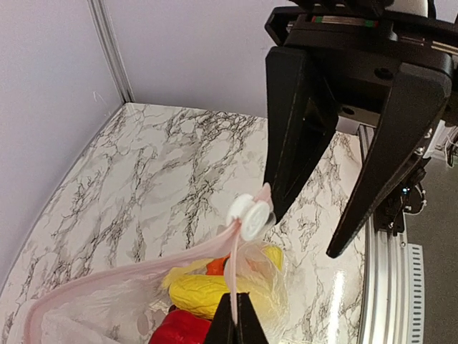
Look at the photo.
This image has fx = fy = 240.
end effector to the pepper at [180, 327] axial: 0.048 m
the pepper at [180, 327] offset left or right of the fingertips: 0.048 m to the left
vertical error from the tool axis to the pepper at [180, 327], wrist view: 0.111 m down
